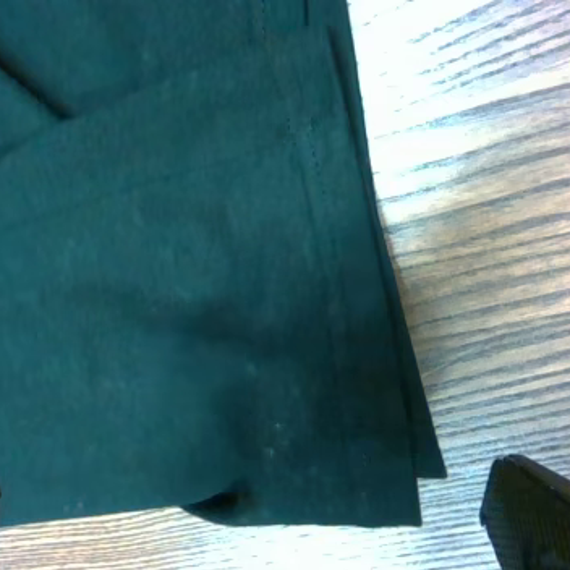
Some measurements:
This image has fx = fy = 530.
<question>In a straight line, how far is the dark fabric at <76, 297> from the fingertips?</question>
<answer>From the fingertips, the distance to the dark fabric at <76, 297> comes to 124 mm.</answer>
